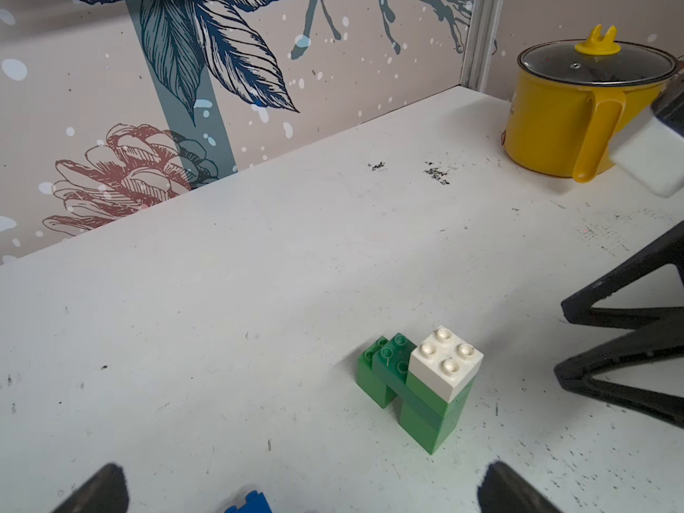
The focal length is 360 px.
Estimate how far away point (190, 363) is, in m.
0.359
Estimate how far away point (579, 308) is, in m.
0.239
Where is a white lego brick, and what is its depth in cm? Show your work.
Pixel: (444, 362)
Endpoints: (426, 384), (462, 340)
Size in the image = √((462 - 426)² + (384 - 340)²) = 57 px
Actual size ≈ 3.6 cm
Depth = focal length · actual size / size in the image = 360 · 3.6 / 57 = 22.7 cm
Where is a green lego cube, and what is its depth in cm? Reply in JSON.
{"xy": [369, 382], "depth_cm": 30.5}
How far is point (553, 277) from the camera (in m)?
0.387
